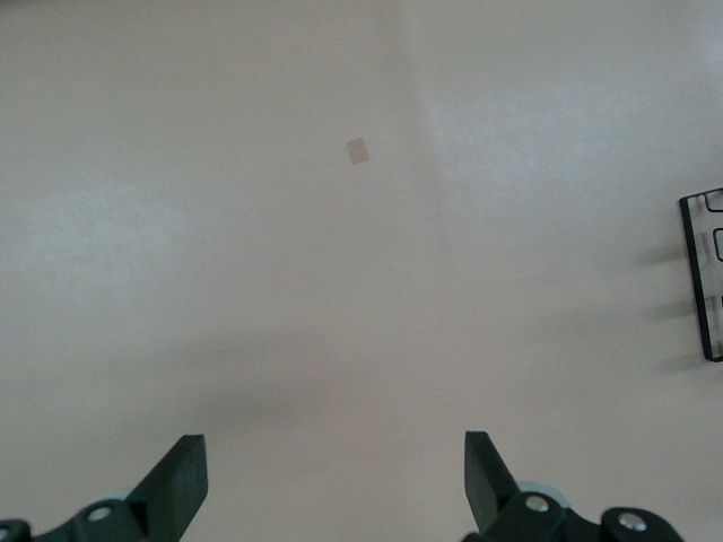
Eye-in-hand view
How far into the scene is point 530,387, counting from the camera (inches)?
I'd estimate 23.3 inches.
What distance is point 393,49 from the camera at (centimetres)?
Estimated at 55.3 centimetres.
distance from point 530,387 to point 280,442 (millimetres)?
That's roughly 349 millimetres.
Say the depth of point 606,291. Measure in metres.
Point 606,291 sits about 0.581 metres away.
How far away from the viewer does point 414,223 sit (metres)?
Somewhere near 0.574 metres.
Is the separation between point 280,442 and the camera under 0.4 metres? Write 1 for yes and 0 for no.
0
